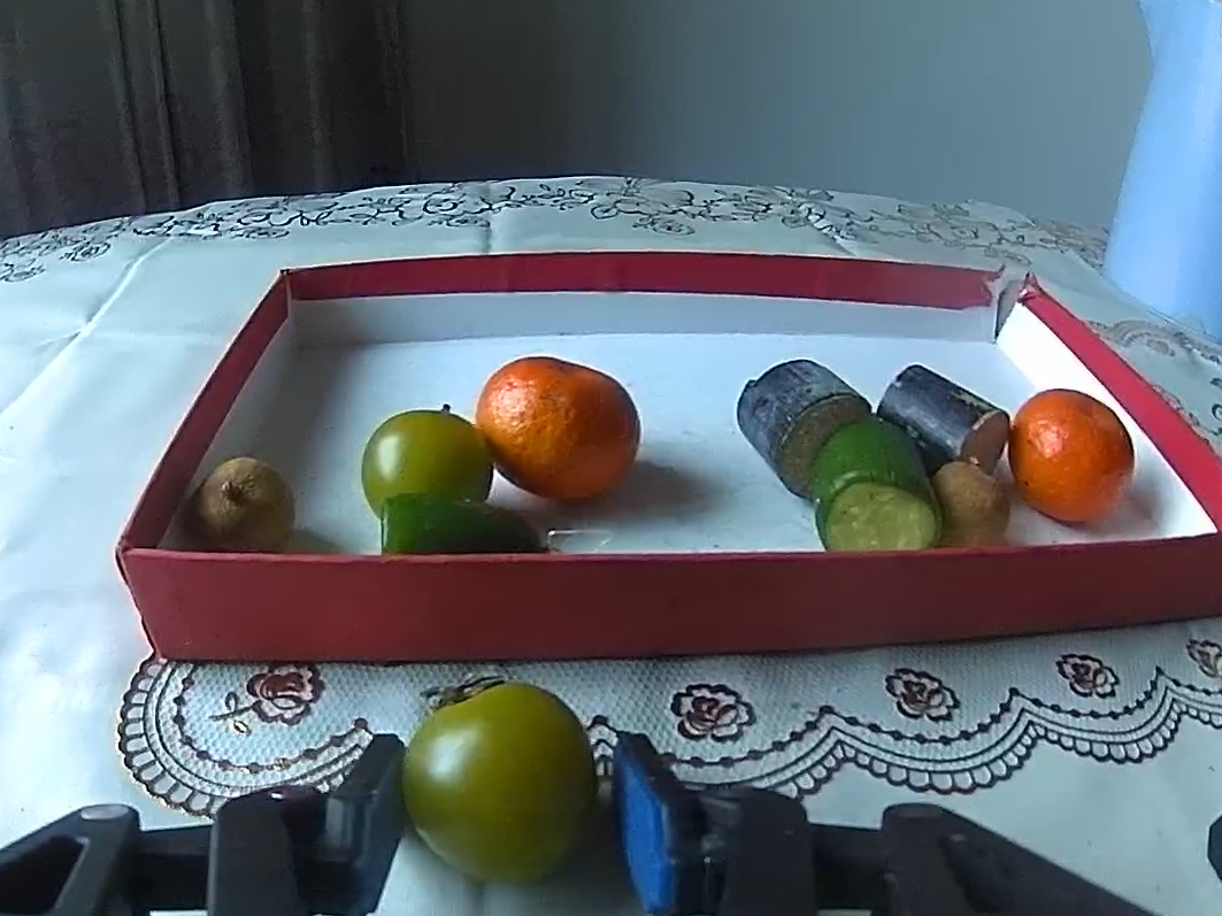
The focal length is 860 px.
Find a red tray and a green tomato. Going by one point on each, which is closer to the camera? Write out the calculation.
Red tray: pixel (689, 607), depth ≈ 18.4 cm
Green tomato: pixel (499, 791), depth ≈ 13.0 cm
Depths: 13.0 < 18.4
Answer: green tomato
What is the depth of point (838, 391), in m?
0.23
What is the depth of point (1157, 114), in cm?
38.3
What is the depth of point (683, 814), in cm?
10.1
